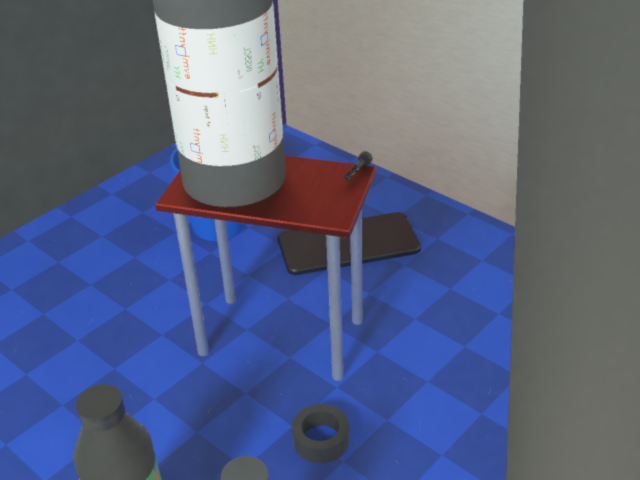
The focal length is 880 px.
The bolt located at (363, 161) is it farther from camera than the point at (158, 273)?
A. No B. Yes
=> A
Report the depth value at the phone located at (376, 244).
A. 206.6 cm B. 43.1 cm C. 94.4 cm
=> C
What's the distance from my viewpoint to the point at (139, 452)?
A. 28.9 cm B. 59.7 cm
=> B
